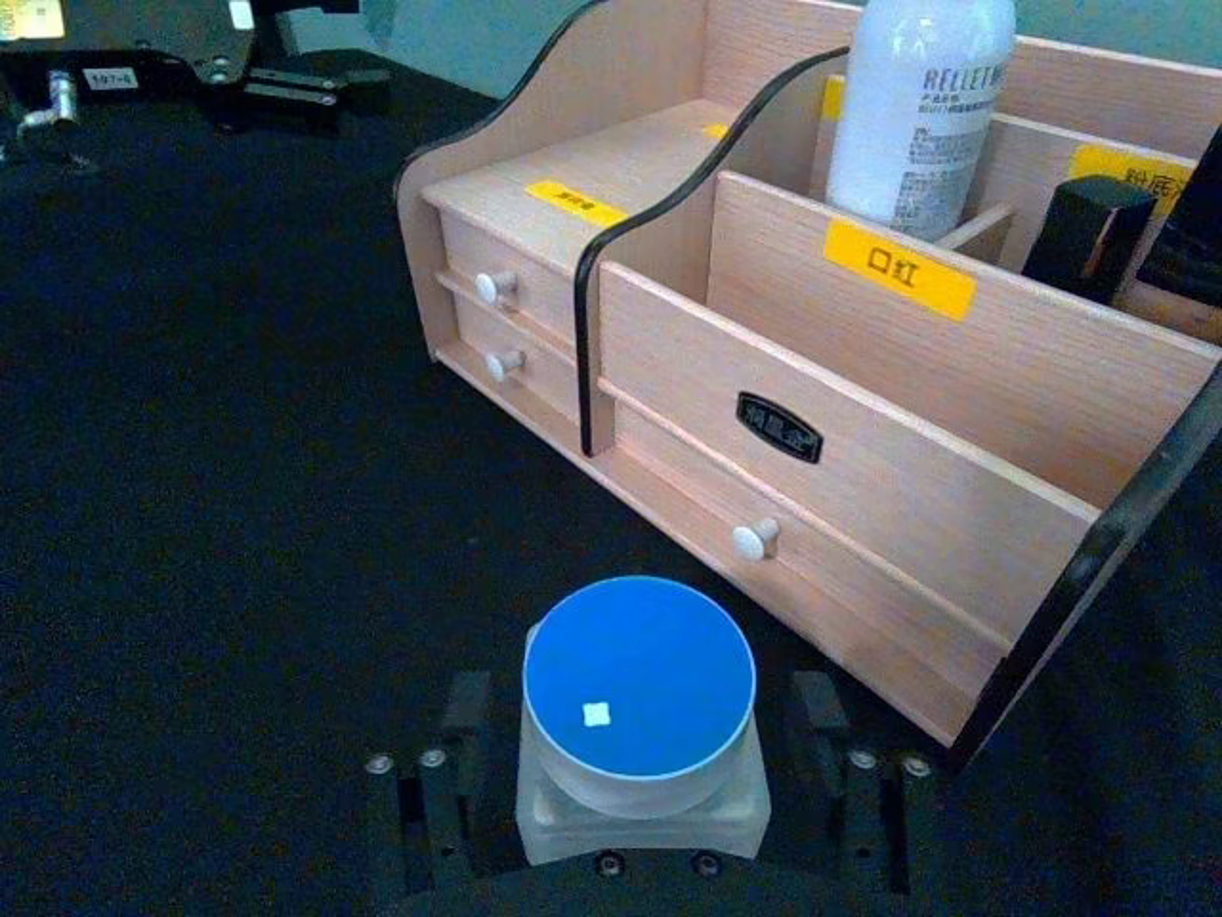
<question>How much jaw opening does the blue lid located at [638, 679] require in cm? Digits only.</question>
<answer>5.3</answer>
